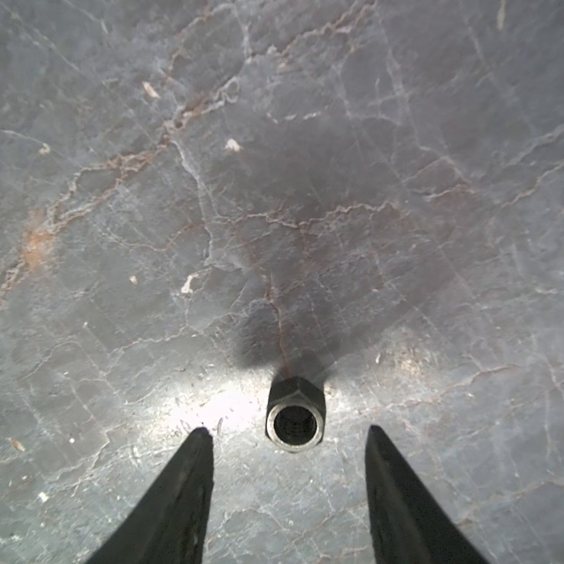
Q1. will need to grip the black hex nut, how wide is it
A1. approx. 2.0 centimeters

